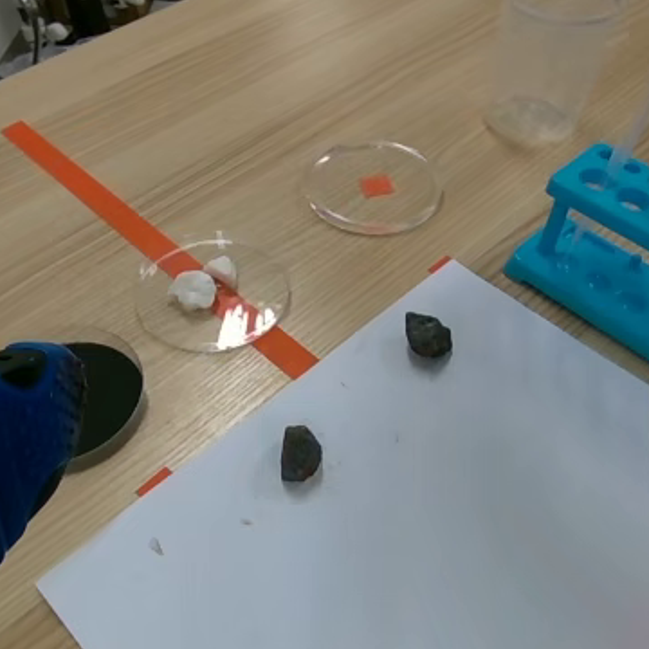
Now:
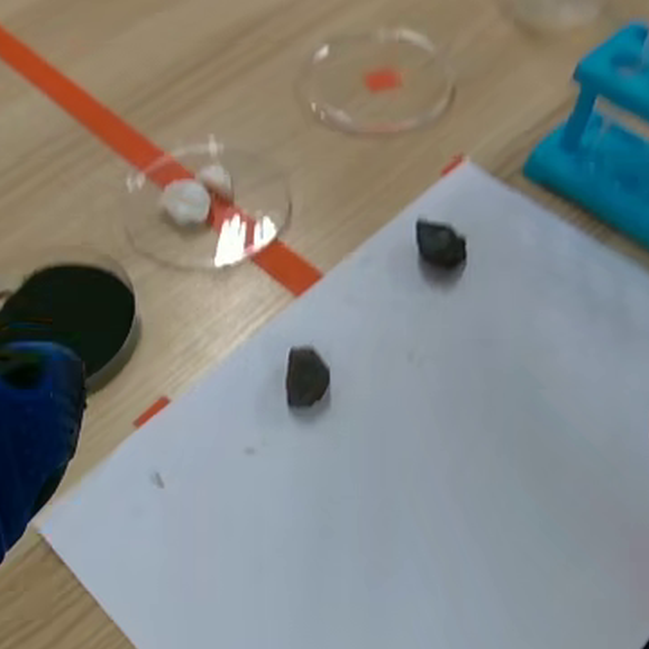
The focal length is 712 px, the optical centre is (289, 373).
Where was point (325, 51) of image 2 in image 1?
[326, 159]
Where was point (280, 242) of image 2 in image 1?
[279, 329]
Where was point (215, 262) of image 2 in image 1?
[218, 346]
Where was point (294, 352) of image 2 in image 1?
[289, 430]
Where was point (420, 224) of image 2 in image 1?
[409, 316]
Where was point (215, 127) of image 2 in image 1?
[222, 223]
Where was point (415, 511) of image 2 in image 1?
[401, 583]
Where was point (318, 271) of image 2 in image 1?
[313, 356]
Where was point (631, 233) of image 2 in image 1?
[604, 329]
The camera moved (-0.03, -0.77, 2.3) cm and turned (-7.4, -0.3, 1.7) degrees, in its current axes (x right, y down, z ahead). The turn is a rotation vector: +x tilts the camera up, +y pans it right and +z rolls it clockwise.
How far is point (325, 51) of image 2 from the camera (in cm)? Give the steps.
Same point in image 1: (326, 159)
Lens distortion: small
Corrected for the turn = (326, 159) rotated by (7.4, 0.3, -1.7) degrees = (324, 53)
Shift in y = 53 - 51 = 2 px, too small to triangulate
Estimated depth ≈ 44.8 cm
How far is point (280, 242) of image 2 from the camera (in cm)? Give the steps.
Same point in image 1: (279, 329)
Lens distortion: small
Corrected for the turn = (279, 329) rotated by (7.4, 0.3, -1.7) degrees = (280, 236)
Shift in y = 236 - 242 = -6 px, too small to triangulate
Estimated depth ≈ 37.2 cm
